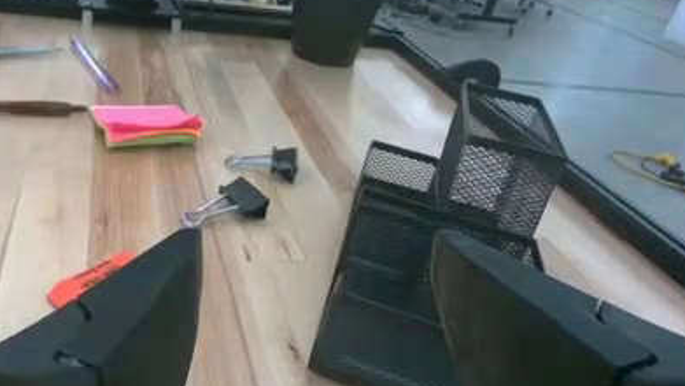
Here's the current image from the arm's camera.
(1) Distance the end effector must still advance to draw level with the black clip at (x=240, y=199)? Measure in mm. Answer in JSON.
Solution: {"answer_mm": 253}
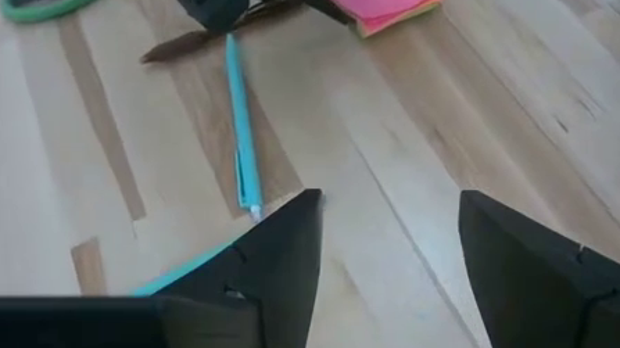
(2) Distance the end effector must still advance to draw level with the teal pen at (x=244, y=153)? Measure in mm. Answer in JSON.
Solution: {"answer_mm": 164}
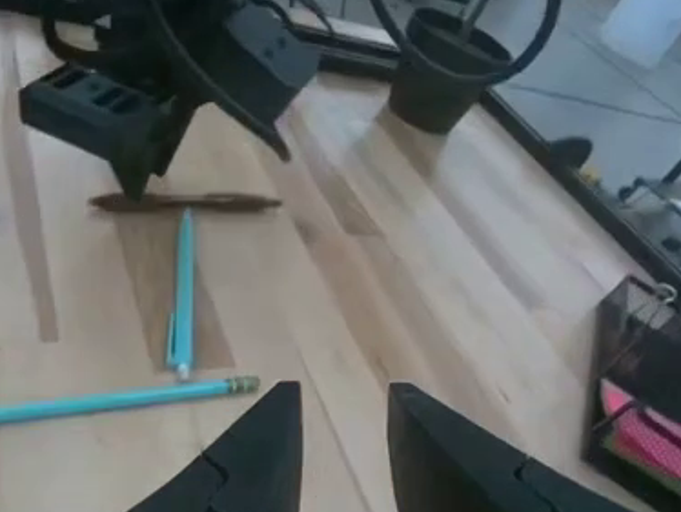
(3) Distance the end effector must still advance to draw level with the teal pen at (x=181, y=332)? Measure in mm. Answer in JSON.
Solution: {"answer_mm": 203}
